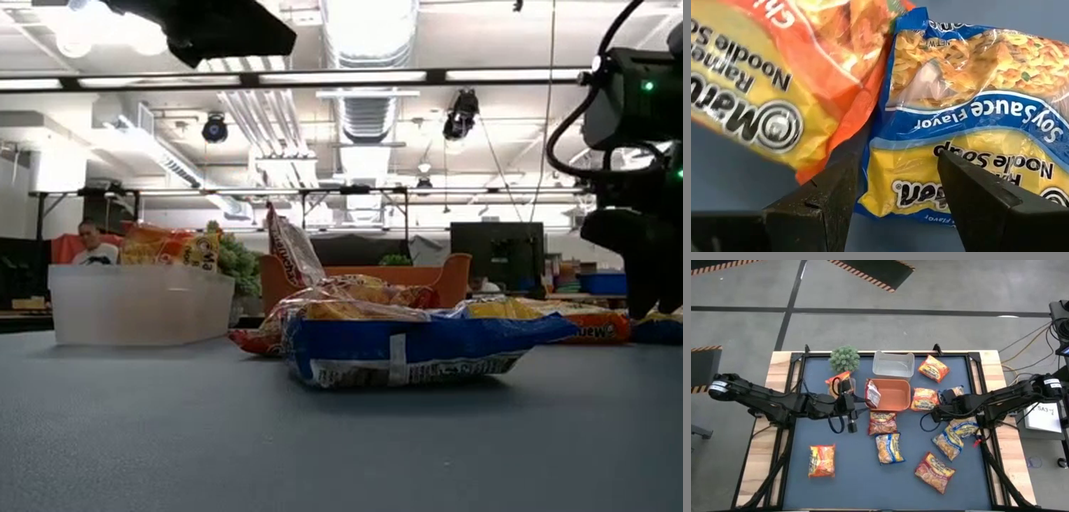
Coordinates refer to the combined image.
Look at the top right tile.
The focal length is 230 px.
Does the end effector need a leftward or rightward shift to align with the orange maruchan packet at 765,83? Hmm, left.
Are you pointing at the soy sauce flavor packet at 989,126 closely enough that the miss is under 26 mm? no
